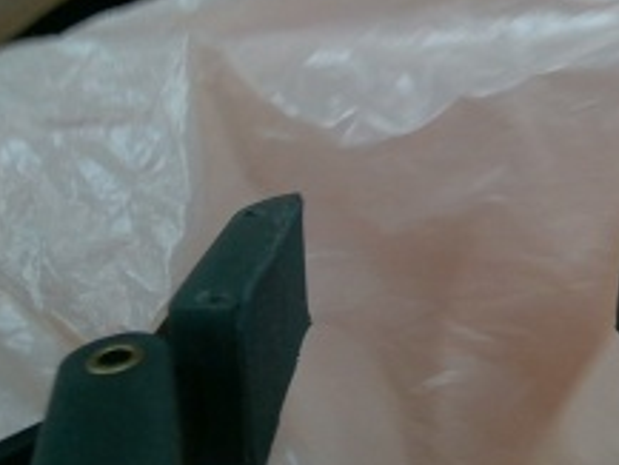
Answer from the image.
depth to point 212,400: 3.1 in
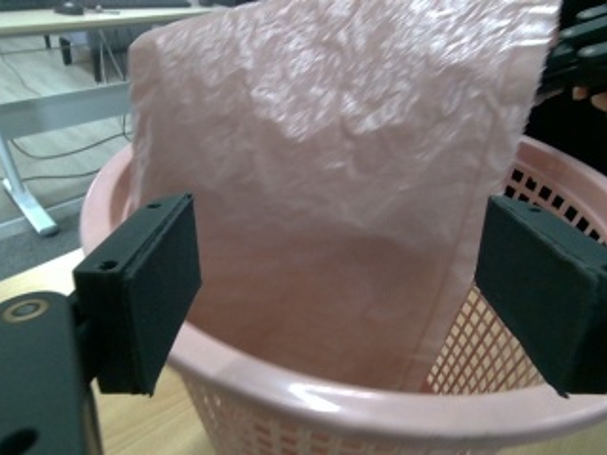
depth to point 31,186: 73.5 in
